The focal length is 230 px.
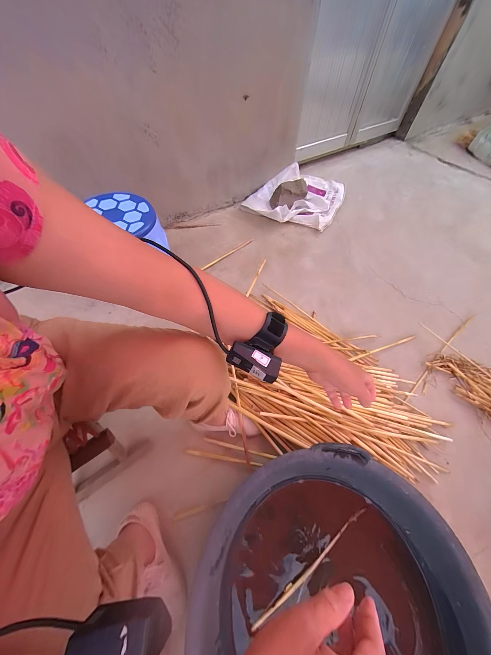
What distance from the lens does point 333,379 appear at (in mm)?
340

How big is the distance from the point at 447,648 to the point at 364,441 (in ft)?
1.202

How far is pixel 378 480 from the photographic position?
0.514 meters

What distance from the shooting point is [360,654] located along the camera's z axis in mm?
172

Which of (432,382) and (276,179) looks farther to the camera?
(276,179)

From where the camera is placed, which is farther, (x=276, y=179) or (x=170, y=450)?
(x=276, y=179)

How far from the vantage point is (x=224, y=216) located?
1.244m

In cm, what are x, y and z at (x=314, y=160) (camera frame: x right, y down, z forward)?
(43.9, -105.0, 147.3)

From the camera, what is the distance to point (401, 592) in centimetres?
48.1

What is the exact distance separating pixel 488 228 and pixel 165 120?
1611 mm

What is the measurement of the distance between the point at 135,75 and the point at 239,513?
4.089ft

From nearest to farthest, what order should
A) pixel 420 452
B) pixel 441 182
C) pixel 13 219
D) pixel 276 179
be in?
pixel 13 219 → pixel 420 452 → pixel 276 179 → pixel 441 182

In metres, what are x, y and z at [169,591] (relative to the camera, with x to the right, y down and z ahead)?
(-0.163, 0.569, 0.498)

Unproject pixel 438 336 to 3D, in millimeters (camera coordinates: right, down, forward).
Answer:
(724, 34, 864)

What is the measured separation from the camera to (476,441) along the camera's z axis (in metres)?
0.686

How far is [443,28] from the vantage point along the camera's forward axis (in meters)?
1.348

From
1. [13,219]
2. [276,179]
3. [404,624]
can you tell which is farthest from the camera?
[276,179]

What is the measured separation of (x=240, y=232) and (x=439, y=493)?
1.250 meters

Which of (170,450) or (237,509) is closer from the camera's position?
(237,509)

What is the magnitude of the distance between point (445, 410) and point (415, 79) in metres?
2.063

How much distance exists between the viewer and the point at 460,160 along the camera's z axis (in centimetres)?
159.3

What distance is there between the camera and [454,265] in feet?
3.438

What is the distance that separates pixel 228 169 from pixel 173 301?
1265 mm
